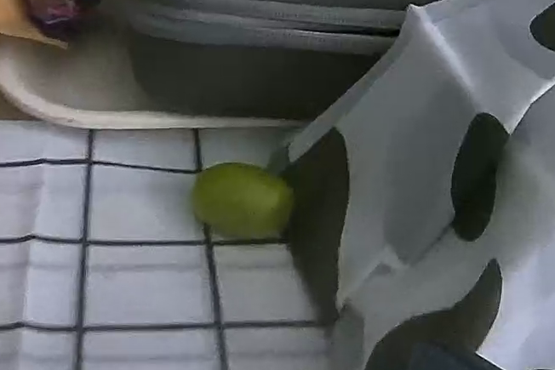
<question>The small green fruit @ [241, 201] width?
[1] 1.8 cm
[2] 0.4 cm
[3] 3.9 cm
[4] 0.9 cm</question>
<answer>3</answer>
<question>how far is the small green fruit @ [241, 201] from the grey case @ [260, 5] in real life
[1] 4.4 cm
[2] 12.3 cm
[3] 7.4 cm
[4] 20.7 cm</question>
<answer>3</answer>
<question>At what distance from the camera does the grey case @ [260, 5] appear?
[1] 49.2 cm
[2] 104.5 cm
[3] 23.2 cm</question>
<answer>3</answer>
